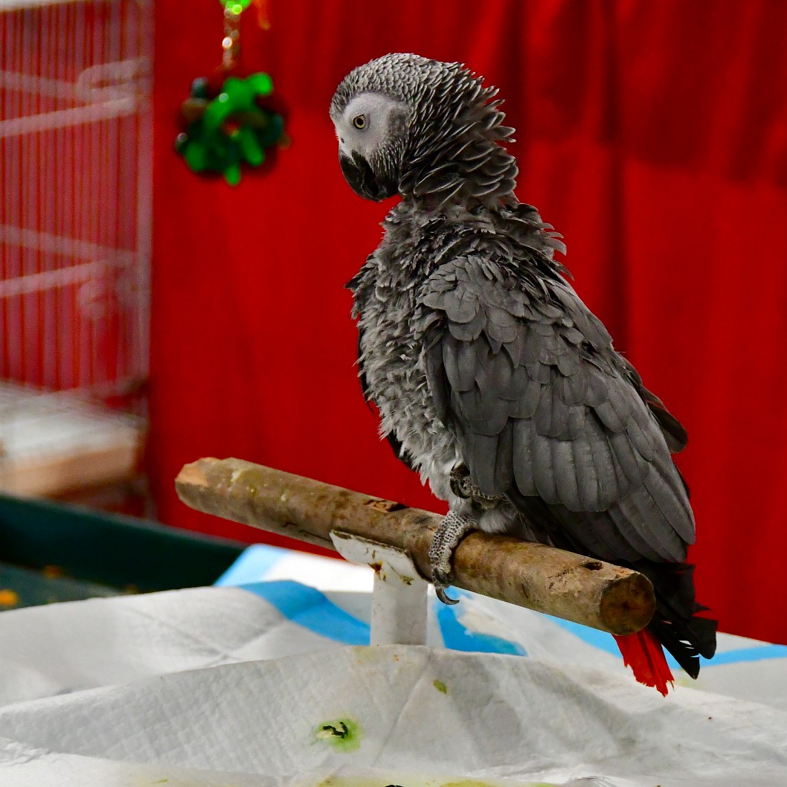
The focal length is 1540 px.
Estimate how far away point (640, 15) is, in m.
1.060
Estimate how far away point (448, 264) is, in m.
0.721
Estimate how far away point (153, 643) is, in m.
0.852
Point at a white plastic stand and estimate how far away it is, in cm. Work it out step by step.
Position in the image: (390, 589)
Edges: (349, 532), (419, 643)
Apparent size = sqrt((419 - 349)^2 + (643 - 532)^2) = 131 px
Actual size: about 6.8 cm
Depth = focal length * actual size / apparent size = 1540 * 6.8 / 131 = 79.9 cm
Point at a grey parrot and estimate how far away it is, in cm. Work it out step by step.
Position in the image: (505, 351)
Edges: (358, 68), (670, 677)
Apparent size = sqrt((670 - 358)^2 + (677 - 68)^2) = 684 px
Actual size: about 32.1 cm
Depth = focal length * actual size / apparent size = 1540 * 32.1 / 684 = 72.3 cm
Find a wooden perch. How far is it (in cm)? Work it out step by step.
Position in the image: (415, 532)
Edges: (182, 474), (654, 608)
Apparent size = sqrt((654 - 182)^2 + (608 - 474)^2) = 491 px
Actual size: about 24.4 cm
Depth = focal length * actual size / apparent size = 1540 * 24.4 / 491 = 76.5 cm
